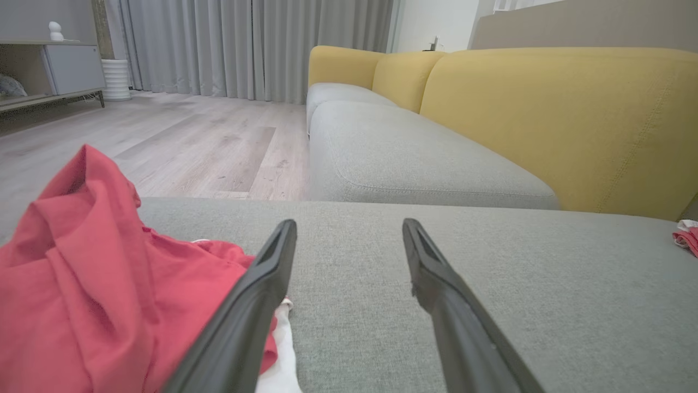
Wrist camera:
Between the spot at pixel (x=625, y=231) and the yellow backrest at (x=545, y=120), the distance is 18.2 inches.
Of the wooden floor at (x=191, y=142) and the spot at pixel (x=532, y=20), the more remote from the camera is the wooden floor at (x=191, y=142).
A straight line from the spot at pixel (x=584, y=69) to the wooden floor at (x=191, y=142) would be 73.8 inches long.
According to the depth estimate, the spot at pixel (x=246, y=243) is 10.1 inches from the camera.
